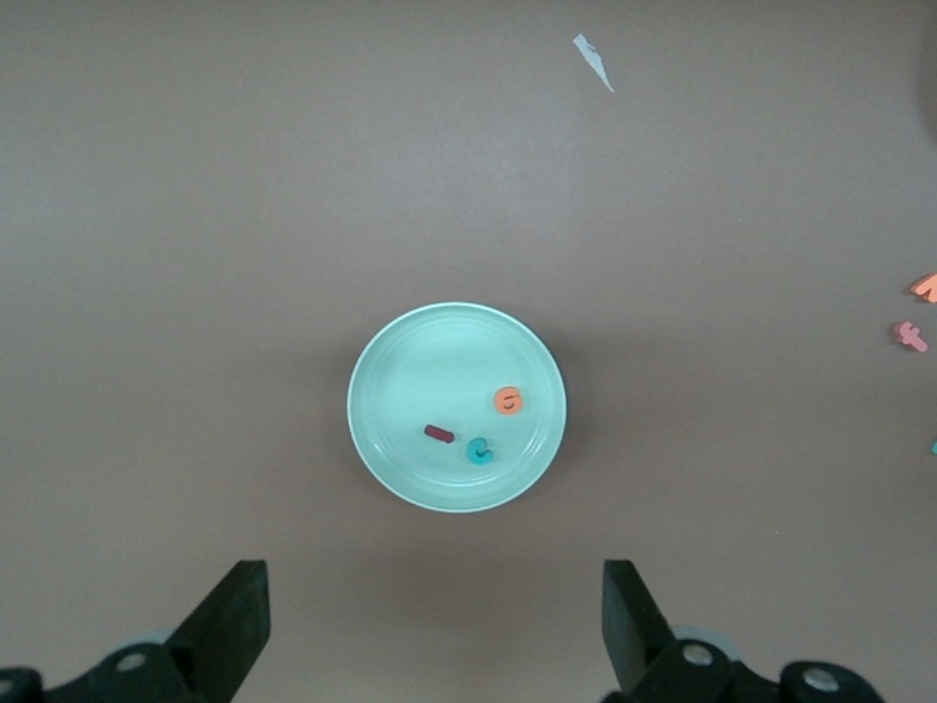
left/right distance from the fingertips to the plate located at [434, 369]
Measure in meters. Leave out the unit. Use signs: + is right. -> -0.026
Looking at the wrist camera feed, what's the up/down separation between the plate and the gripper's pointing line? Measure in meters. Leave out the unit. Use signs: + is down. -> -0.019
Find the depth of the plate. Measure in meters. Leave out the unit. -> 0.527
